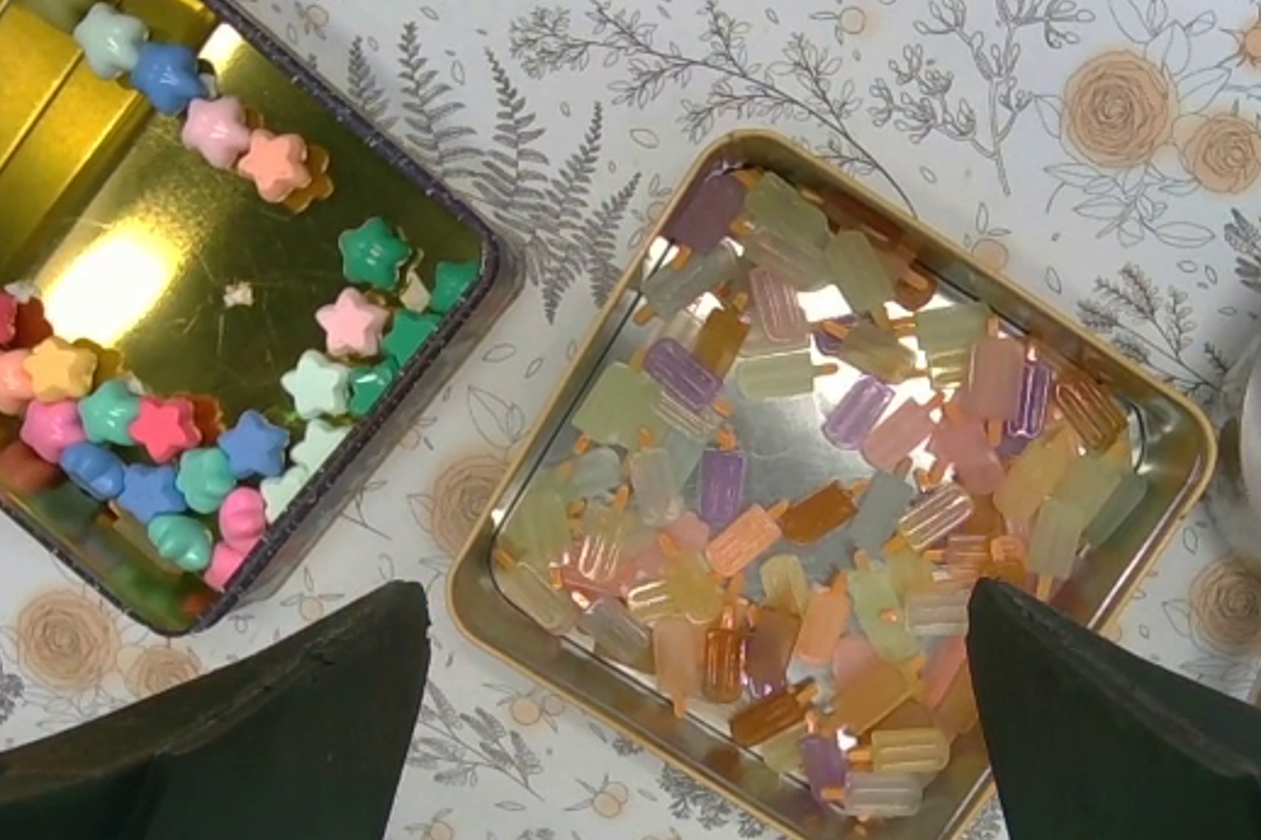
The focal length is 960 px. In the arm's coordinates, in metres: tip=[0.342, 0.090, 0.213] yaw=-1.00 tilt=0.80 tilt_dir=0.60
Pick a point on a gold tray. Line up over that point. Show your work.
Gold tray: at (794, 458)
Where the gripper would land: (722, 493)
Error right in the image ≈ 0.025 m
Error up in the image ≈ 0.013 m
Image right, in the arm's axes = (cos(yaw), sin(yaw)) = (cos(-1.00), sin(-1.00)) = (0.540, -0.841)
Image up, in the arm's axes = (-sin(yaw), cos(yaw)) = (0.841, 0.540)
Move = error right · image right + error up · image up = 0.025 · (0.540, -0.841) + 0.013 · (0.841, 0.540) = (0.024, -0.014) m
Goal = tip + move = (0.342, 0.090) + (0.024, -0.014) = (0.366, 0.076) m
Length of the move = √(0.024² + (-0.014)²) = 0.028 m
Already lined up (within 0.02 m)? 0.028 ≥ 0.02, so no
